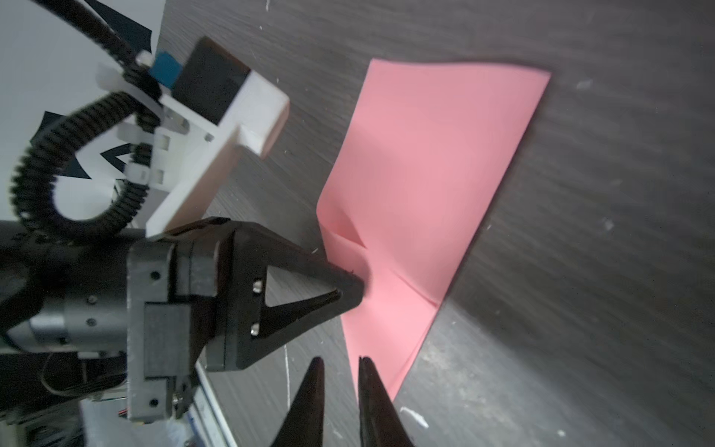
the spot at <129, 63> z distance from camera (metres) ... 0.11
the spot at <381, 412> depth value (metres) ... 0.07
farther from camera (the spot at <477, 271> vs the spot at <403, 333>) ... spot at <403, 333>
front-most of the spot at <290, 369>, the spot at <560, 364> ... spot at <560, 364>
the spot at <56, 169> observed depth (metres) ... 0.09
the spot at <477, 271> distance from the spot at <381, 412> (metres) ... 0.08
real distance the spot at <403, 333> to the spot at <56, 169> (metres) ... 0.17
